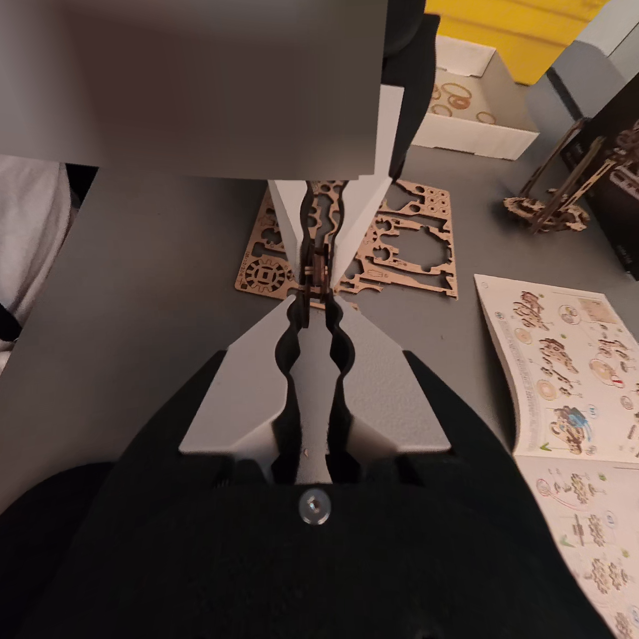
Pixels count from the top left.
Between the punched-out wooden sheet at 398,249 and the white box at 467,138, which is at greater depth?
the white box
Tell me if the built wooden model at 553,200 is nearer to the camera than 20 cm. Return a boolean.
false
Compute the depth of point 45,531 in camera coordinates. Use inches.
4.8 in
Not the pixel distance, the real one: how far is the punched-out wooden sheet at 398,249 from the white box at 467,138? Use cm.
18.7 cm
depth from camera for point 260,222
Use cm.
23.1 cm
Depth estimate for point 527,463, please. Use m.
0.187 m
